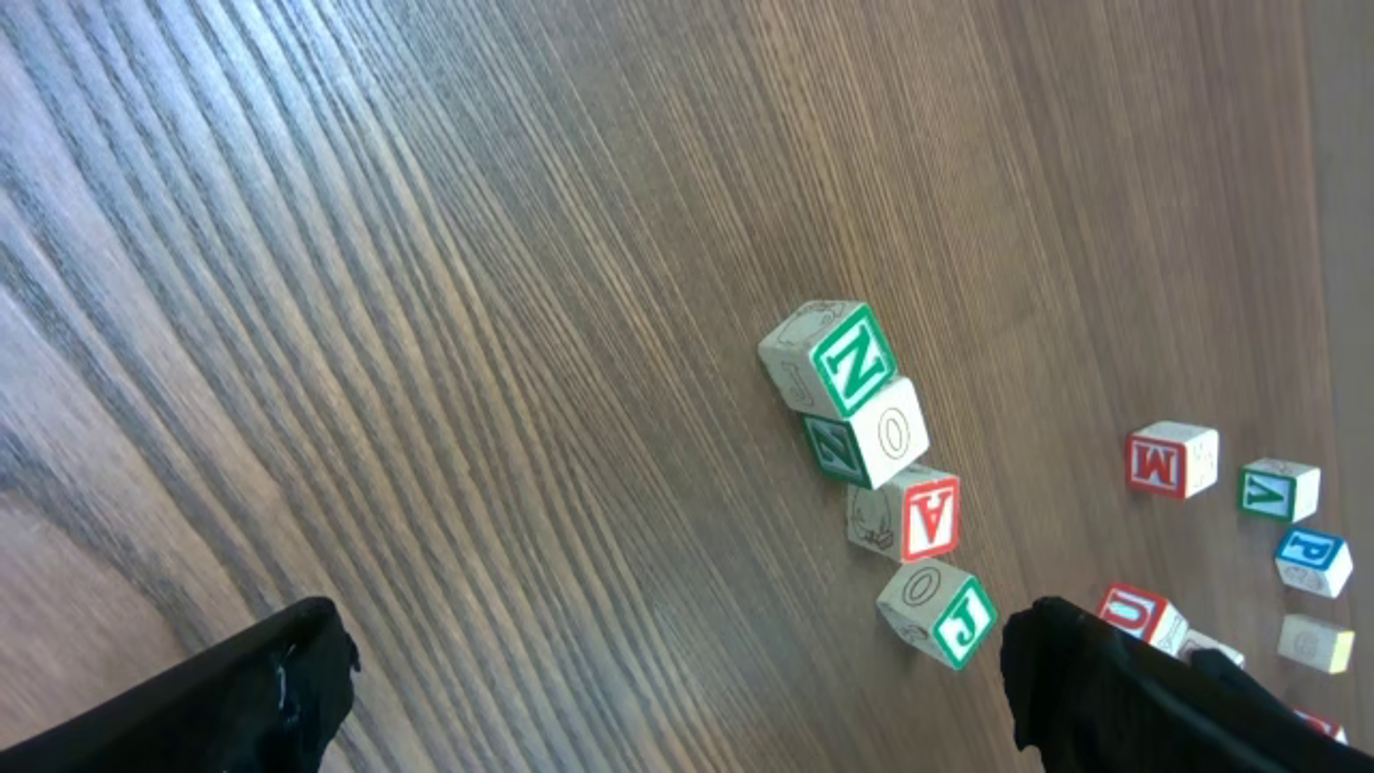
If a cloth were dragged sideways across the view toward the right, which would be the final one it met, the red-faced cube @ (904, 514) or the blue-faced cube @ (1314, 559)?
the blue-faced cube
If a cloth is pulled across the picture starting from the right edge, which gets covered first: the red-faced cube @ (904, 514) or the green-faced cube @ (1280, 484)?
the green-faced cube
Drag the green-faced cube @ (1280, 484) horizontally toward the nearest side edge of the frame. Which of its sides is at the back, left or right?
left
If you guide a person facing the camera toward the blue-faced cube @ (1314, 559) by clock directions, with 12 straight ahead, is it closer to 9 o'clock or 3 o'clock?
9 o'clock
